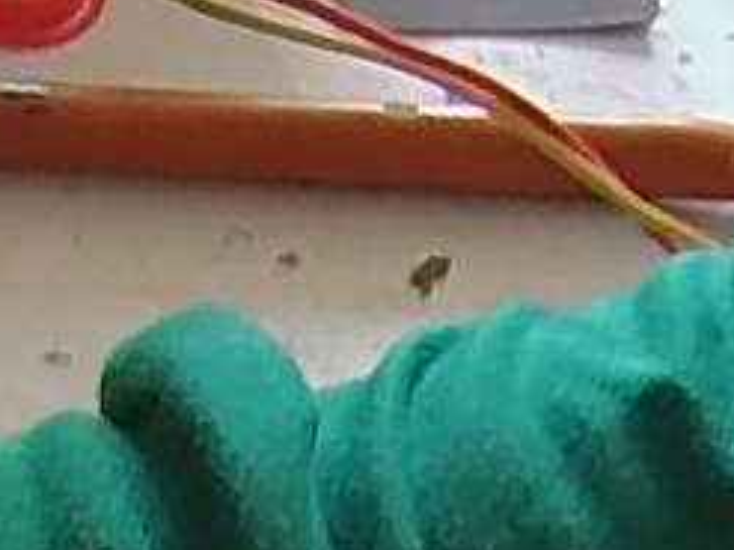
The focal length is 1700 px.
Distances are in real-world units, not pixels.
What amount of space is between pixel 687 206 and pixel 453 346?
19.8cm

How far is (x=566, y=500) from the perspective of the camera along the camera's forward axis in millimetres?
224

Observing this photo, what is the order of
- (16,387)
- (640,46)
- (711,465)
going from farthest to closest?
(640,46)
(16,387)
(711,465)

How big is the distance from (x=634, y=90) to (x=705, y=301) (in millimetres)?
217

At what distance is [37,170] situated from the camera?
41.0cm

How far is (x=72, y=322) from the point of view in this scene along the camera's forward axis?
38.6 centimetres

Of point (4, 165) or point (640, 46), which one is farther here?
point (640, 46)

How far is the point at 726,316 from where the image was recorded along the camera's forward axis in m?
0.248

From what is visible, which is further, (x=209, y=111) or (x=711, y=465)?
(x=209, y=111)

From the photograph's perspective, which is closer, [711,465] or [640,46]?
[711,465]

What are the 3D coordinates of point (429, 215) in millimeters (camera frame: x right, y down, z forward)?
(15, -14, 420)

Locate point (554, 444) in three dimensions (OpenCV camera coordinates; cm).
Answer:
(2.5, 2.2, 22.8)

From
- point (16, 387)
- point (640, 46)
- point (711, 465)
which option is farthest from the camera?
point (640, 46)

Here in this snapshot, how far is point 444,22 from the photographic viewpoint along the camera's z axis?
1.594 ft

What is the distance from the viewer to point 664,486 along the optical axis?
0.226 m

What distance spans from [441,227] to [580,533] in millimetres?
203

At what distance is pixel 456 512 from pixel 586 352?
0.115 feet

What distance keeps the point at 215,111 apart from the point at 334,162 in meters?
0.031

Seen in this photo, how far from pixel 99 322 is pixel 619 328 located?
16.9cm

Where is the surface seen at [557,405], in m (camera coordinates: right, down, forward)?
(0.025, 0.018, 0.233)

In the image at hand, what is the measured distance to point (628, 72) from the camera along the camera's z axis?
46.0 centimetres

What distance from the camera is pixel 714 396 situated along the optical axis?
0.234m

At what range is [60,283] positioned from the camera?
15.60 inches
